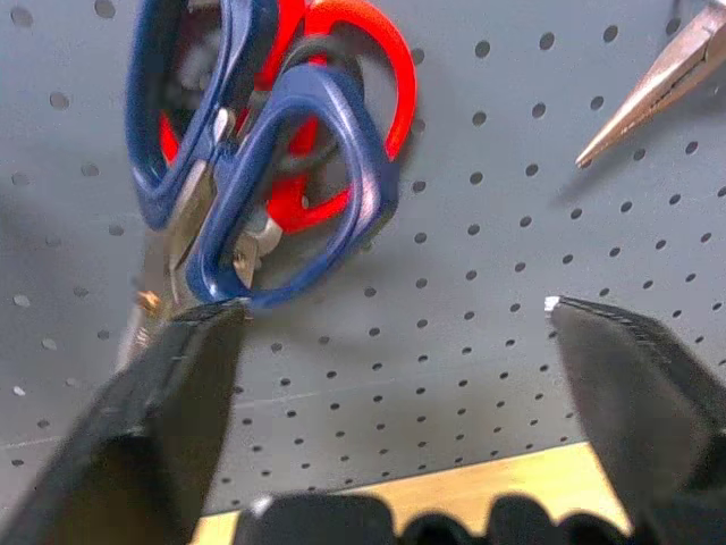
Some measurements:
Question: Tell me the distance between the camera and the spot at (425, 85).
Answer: 15.8cm

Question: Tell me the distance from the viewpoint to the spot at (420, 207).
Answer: 18.5cm

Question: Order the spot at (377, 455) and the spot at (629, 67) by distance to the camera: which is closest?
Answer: The spot at (629, 67)

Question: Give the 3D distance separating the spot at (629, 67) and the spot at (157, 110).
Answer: 17.0cm

